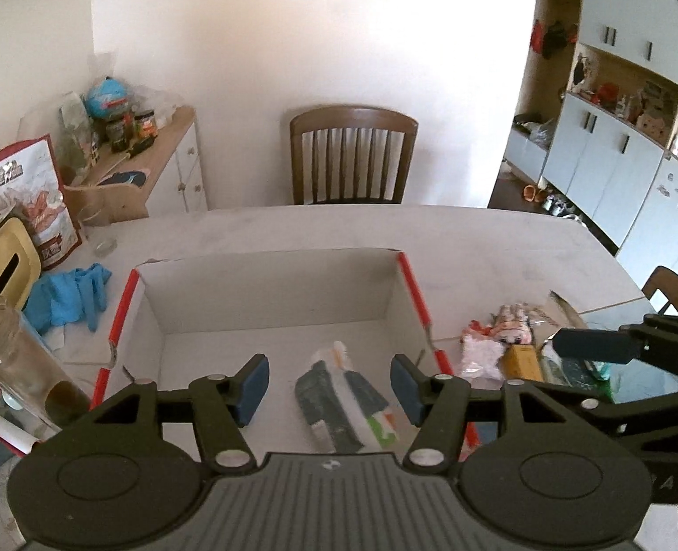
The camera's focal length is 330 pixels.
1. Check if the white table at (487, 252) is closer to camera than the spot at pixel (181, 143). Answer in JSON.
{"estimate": true}
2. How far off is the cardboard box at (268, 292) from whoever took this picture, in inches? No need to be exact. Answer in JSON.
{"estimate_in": 13}
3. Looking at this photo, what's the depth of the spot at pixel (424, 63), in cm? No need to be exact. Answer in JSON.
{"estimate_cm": 99}
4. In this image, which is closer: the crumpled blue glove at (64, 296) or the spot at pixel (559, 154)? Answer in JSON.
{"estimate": "crumpled blue glove at (64, 296)"}
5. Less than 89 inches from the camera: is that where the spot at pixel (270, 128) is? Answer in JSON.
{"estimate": true}
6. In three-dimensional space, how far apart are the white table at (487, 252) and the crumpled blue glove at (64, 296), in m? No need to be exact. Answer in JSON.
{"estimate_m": 0.66}
